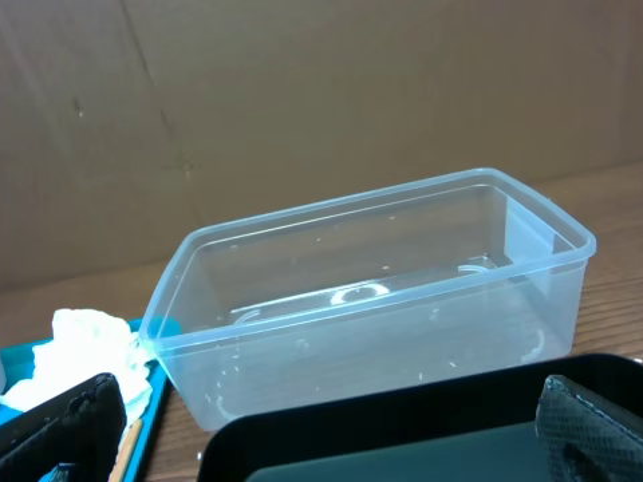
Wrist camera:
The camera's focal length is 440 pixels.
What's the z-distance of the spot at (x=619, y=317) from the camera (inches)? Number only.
13.6
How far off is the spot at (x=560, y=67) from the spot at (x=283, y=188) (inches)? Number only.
15.6
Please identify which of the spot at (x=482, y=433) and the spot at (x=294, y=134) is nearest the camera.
spot at (x=482, y=433)
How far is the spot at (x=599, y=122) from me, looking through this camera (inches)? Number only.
23.1
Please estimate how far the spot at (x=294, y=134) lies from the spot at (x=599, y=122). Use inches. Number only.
16.5
